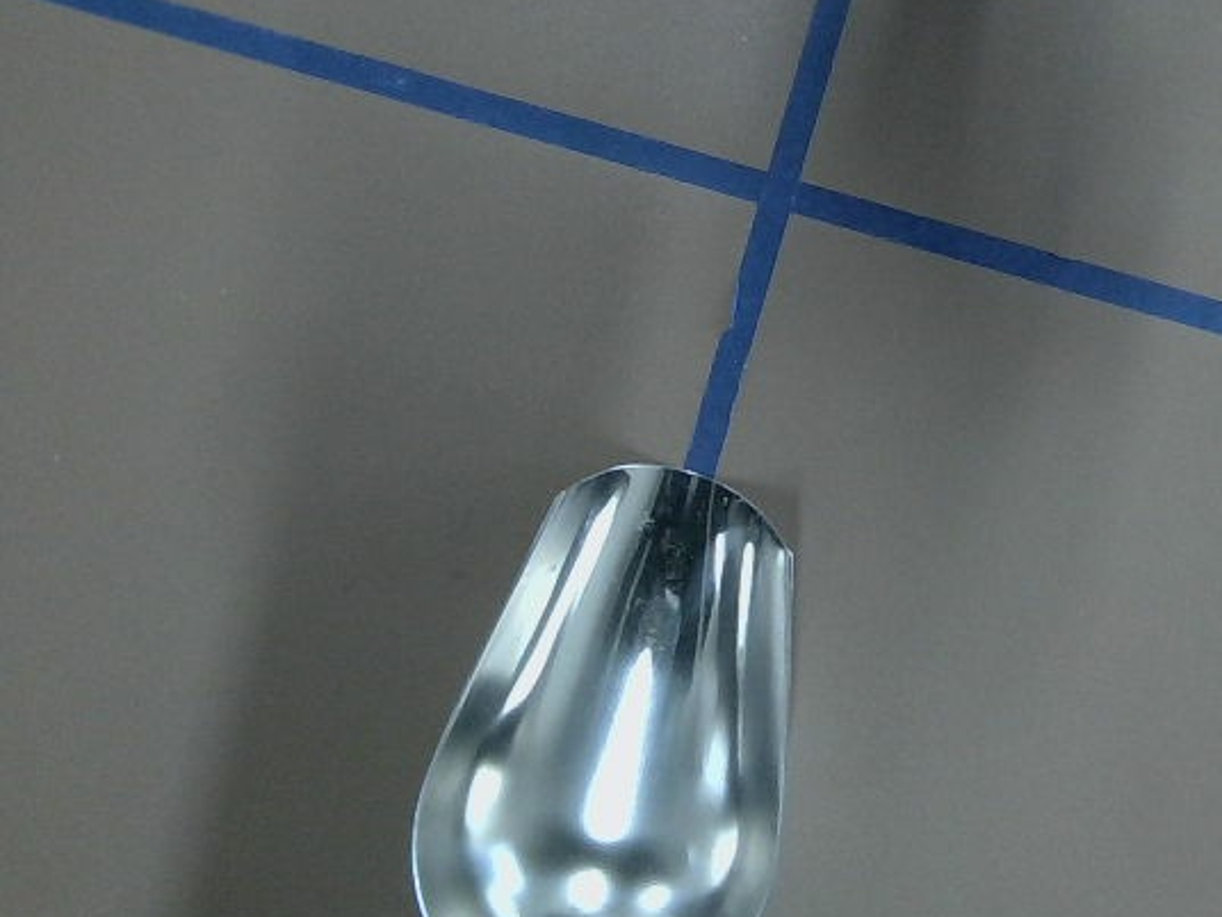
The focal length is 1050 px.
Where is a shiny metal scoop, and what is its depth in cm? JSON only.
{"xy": [600, 806], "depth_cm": 28.6}
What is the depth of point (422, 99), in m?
0.315
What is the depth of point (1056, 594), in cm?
32.0
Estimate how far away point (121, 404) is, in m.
0.314
